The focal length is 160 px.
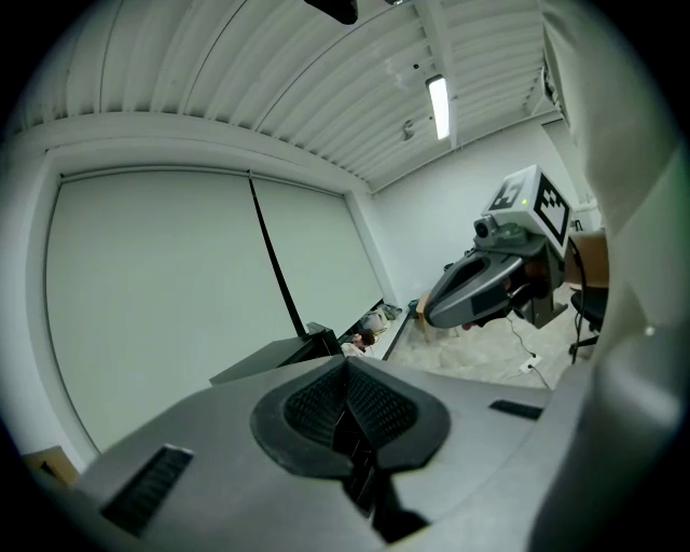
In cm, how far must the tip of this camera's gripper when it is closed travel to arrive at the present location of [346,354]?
169.7

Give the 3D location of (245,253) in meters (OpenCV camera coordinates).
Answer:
(-0.847, -0.185, 1.259)

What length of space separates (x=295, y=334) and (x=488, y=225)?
1.532 meters

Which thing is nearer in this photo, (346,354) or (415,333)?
(346,354)

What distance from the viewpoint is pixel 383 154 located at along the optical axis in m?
2.512

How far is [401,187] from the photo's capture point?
317.3 cm

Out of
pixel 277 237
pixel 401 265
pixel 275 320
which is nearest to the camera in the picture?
pixel 275 320

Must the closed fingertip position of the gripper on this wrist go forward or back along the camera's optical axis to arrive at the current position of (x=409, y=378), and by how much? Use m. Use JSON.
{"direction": "back", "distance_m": 0.042}

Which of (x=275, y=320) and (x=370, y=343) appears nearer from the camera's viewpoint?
(x=275, y=320)

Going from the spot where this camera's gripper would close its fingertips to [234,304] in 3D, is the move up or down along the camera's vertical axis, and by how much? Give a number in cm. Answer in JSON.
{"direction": "down", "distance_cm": 16.5}

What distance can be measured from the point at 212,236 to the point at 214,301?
51.7cm

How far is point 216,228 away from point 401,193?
339.5 cm

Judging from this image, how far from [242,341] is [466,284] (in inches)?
52.62

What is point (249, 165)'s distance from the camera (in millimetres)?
1372

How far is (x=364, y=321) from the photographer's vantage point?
2.146 metres

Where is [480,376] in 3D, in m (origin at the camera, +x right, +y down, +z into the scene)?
(1.200, 0.898, 1.050)

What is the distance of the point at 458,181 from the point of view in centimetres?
257.3

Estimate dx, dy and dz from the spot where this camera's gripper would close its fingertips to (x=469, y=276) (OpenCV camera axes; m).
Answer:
(0.145, -0.052, 0.061)

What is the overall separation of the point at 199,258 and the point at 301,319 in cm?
99.2

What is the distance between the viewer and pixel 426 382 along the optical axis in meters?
0.063

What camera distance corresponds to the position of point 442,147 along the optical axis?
2.470 meters

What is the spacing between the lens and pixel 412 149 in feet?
8.285

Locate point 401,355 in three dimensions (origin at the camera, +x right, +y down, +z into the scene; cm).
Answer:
(76.3, 107.0, 198.8)

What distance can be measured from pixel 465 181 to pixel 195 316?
4.307 metres

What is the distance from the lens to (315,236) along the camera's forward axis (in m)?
1.990

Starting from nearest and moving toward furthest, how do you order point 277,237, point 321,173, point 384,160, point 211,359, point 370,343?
point 211,359 → point 277,237 → point 370,343 → point 321,173 → point 384,160

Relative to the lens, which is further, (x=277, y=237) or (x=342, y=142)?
(x=342, y=142)
